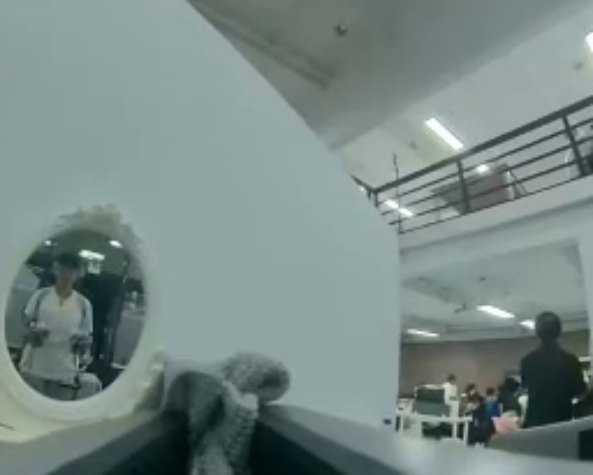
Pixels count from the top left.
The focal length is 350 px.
Is point (x=167, y=35) nearer than 2.3 m to the camera or not? Reply YES or NO.
YES.
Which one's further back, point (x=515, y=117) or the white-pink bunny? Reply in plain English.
There isn't a white-pink bunny in this view.
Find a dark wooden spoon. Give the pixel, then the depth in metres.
I'd need a view that shows the dark wooden spoon, and this one doesn't.
